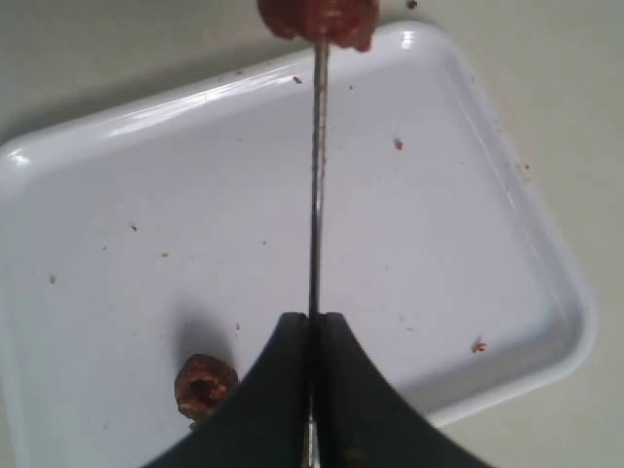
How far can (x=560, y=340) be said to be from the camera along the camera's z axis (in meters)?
0.22

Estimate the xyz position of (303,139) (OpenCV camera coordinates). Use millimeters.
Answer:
(-4, -40, 251)

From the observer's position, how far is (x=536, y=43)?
267mm

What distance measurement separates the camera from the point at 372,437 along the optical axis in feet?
0.22

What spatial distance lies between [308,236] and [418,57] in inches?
4.62

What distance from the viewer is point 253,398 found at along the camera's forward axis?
7.9 cm

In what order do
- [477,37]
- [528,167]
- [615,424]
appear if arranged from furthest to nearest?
1. [477,37]
2. [528,167]
3. [615,424]

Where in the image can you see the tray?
(439, 245)

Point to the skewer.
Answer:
[314,186]

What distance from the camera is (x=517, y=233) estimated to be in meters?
0.24

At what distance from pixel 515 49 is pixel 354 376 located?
0.788 feet

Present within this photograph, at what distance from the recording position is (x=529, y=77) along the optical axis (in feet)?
0.86

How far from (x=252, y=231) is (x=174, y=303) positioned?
50 mm

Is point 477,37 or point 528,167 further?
point 477,37

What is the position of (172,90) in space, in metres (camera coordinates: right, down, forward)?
(-0.073, -0.066, 0.255)

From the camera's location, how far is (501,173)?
24.3 cm

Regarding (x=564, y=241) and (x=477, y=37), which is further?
(x=477, y=37)

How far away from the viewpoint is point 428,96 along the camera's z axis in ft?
0.85

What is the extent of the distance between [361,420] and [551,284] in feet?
0.62
